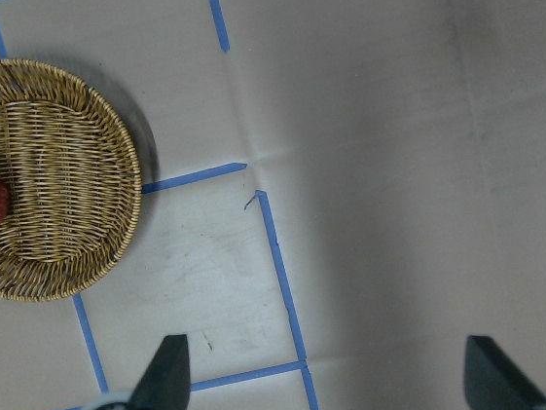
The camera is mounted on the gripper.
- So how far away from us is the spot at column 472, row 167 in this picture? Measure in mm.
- 477 mm
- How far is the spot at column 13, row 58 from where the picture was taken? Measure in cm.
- 45.2 cm
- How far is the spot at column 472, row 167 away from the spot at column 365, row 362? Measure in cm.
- 24.9 cm
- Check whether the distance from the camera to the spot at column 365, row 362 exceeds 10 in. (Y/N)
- Y
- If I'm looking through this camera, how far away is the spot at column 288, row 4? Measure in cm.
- 46.0 cm
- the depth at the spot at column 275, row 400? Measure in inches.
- 21.1 in
